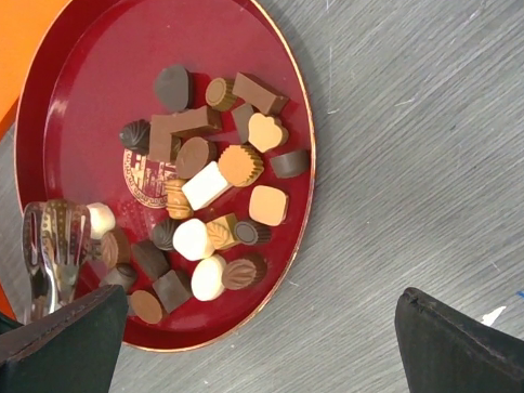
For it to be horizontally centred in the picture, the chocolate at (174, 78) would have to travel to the right.
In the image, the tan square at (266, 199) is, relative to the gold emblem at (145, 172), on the right.
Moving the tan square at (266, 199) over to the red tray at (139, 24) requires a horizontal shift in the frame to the left.
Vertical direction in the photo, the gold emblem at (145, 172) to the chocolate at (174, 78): up.
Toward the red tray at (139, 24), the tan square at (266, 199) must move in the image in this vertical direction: up.
